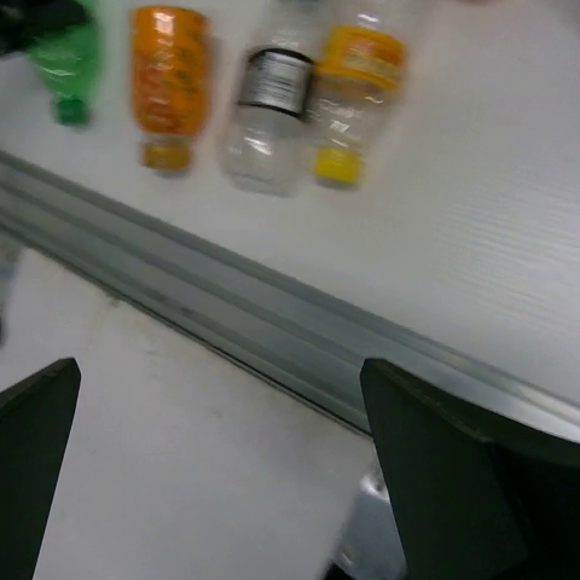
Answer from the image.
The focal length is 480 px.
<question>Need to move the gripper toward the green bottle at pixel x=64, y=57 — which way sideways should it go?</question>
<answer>left</answer>
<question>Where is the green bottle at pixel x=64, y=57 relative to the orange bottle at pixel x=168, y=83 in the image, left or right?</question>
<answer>left</answer>
